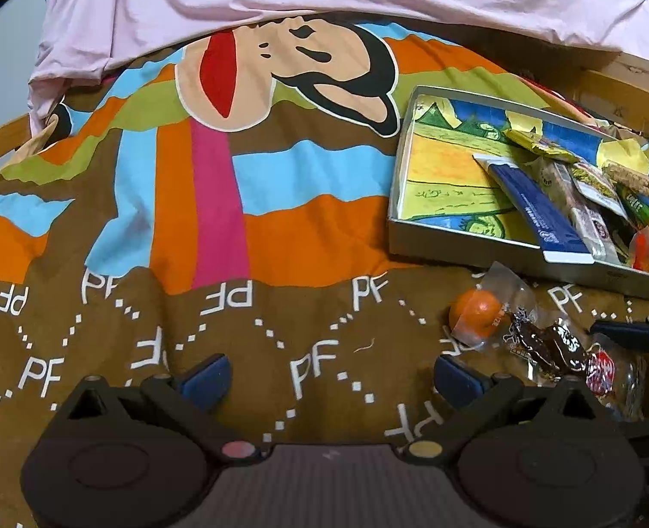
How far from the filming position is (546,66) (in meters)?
0.502

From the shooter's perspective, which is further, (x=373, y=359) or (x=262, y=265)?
(x=262, y=265)

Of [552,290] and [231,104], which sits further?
[231,104]

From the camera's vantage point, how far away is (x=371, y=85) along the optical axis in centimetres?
35.3

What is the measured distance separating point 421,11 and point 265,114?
1.197ft

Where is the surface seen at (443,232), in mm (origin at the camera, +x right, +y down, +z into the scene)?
(79, -21, 201)

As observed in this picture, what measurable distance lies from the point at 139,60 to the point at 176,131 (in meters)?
0.314

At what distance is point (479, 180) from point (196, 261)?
0.859 ft

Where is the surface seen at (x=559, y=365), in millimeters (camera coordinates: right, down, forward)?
(133, 56, 137)

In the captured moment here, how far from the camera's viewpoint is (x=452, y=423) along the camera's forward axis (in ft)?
0.217

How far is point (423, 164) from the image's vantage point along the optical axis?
0.971 ft

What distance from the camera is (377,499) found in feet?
0.134

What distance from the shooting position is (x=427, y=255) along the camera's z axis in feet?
0.735

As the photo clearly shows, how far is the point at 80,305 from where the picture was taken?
14.9 centimetres

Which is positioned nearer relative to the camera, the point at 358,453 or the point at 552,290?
the point at 358,453

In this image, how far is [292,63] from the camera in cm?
34.4

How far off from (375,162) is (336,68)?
0.555ft
